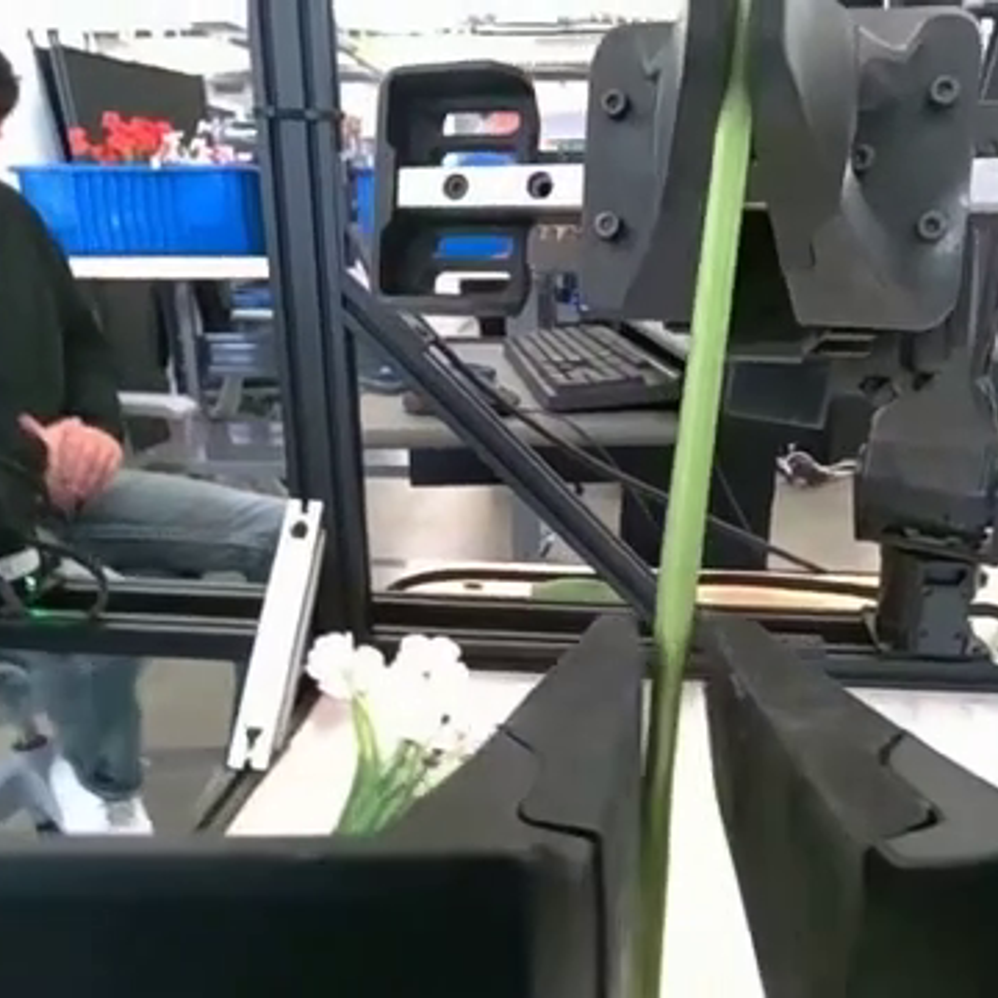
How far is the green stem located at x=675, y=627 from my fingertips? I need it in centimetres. 0.6 cm.
